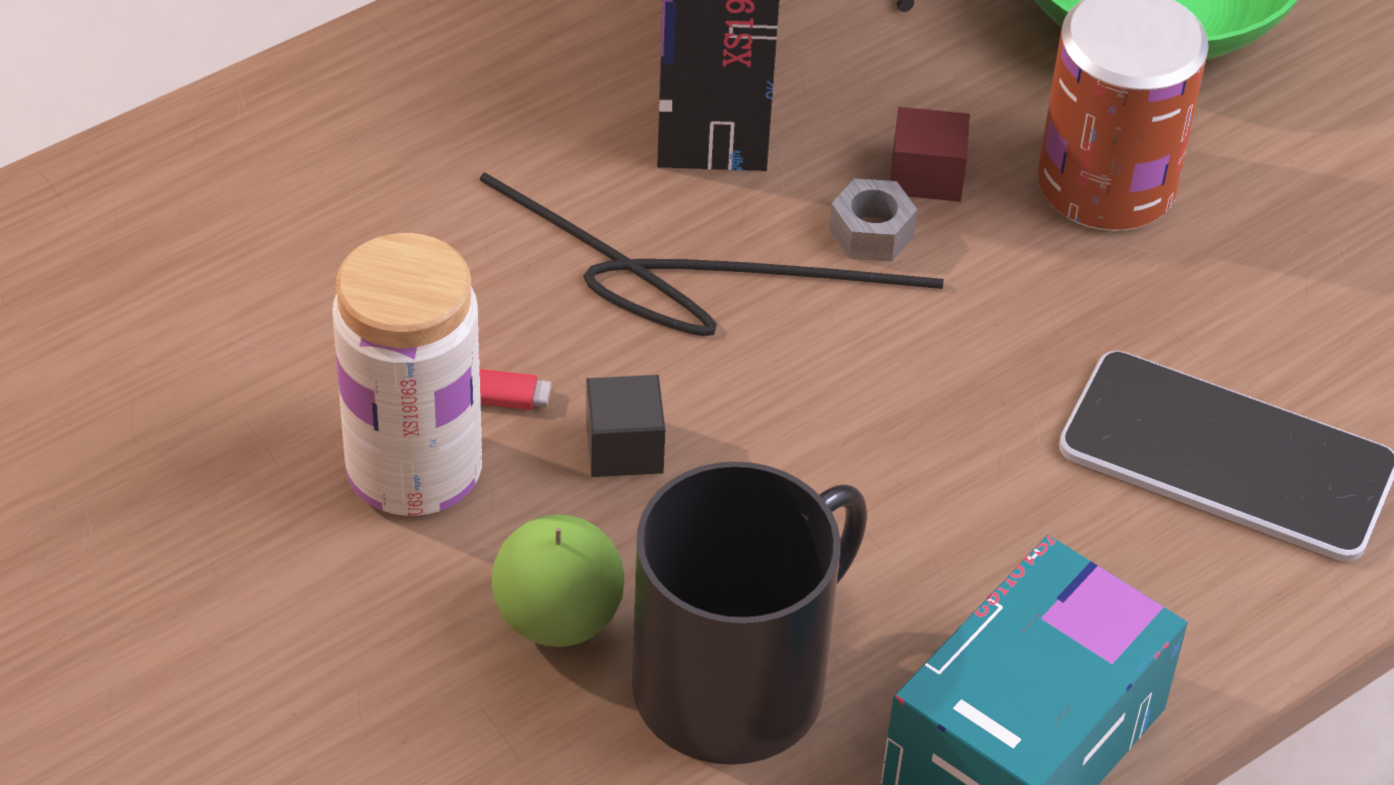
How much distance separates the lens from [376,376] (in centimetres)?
136.5

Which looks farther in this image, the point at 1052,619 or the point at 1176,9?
the point at 1176,9

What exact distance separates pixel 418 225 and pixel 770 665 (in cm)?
37.8

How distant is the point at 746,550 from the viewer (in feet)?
4.526

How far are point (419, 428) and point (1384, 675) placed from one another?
39.71 inches

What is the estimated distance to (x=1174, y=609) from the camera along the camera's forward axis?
142.6 centimetres

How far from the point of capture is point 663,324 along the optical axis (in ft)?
5.016

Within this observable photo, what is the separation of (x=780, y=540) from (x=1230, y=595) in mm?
227

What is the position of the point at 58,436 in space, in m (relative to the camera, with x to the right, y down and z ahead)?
(-0.310, 0.022, 1.471)

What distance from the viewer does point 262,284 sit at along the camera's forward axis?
1541 millimetres

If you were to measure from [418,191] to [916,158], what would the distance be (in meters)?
0.261

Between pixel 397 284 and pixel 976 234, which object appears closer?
pixel 397 284

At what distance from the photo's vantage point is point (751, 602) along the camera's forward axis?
55.42 inches

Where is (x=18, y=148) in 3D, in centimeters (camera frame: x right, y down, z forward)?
(-55.2, -19.8, 246.3)

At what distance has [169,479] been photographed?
4.776ft

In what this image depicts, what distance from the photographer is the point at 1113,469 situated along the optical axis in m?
1.472

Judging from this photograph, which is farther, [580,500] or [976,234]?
[976,234]
